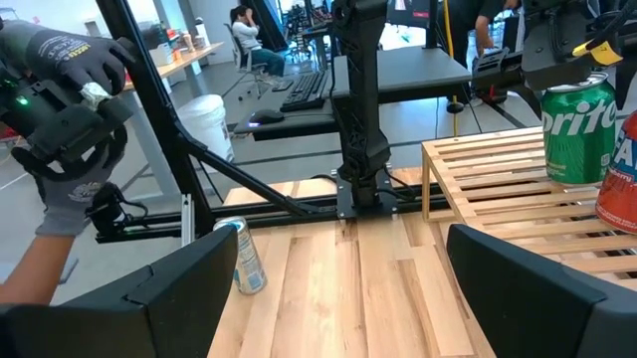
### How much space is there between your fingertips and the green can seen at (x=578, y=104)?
14.2 in

